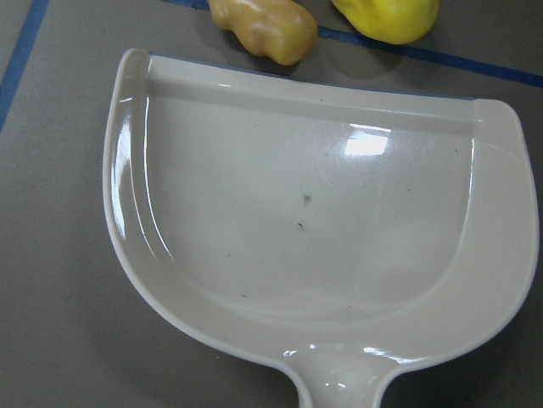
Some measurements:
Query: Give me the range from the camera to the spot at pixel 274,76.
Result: It's about 25.3 cm away.
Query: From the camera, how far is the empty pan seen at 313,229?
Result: Roughly 23.2 cm from the viewpoint.
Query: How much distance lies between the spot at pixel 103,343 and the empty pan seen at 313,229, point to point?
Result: That's roughly 12.8 cm.
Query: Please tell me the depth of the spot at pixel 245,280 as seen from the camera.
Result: Looks like 21.9 cm.
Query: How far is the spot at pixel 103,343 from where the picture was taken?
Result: Estimated at 20.4 cm.
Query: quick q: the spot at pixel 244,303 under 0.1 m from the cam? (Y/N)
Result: N.
